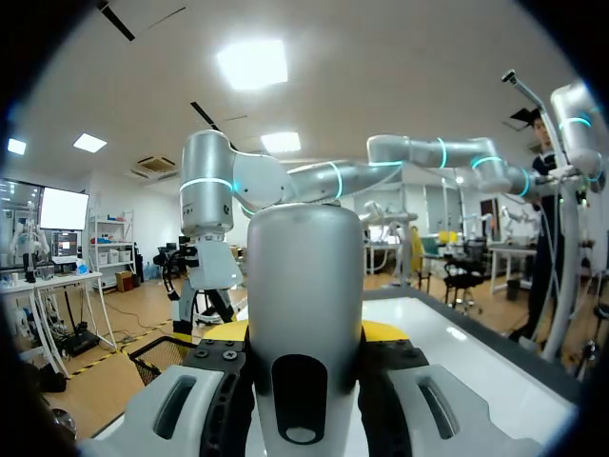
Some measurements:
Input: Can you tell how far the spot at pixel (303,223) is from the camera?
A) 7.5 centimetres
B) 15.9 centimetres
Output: A)
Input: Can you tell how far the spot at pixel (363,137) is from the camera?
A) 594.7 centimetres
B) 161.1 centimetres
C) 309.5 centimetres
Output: C)
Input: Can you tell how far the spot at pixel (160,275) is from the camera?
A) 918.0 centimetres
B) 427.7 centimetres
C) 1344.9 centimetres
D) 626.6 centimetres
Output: B)
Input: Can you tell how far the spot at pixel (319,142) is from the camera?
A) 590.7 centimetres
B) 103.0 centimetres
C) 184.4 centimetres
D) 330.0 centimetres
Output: D)
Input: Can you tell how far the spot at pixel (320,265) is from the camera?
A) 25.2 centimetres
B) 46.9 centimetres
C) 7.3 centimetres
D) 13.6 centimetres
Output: C)
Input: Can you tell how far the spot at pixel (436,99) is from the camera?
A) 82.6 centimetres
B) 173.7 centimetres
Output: B)
